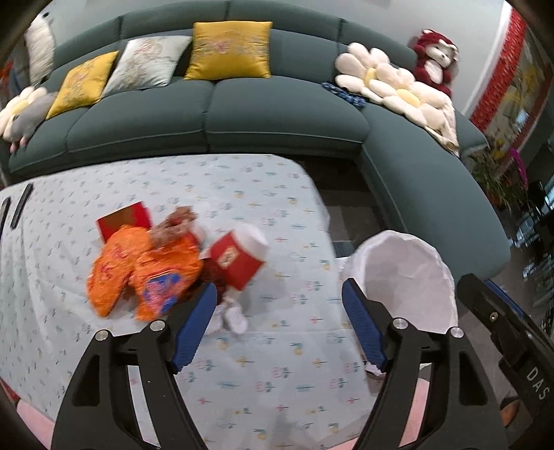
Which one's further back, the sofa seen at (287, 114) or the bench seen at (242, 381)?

The sofa.

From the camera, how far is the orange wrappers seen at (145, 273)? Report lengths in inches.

About 8.8 inches.

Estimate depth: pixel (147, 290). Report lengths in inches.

About 8.4 inches.

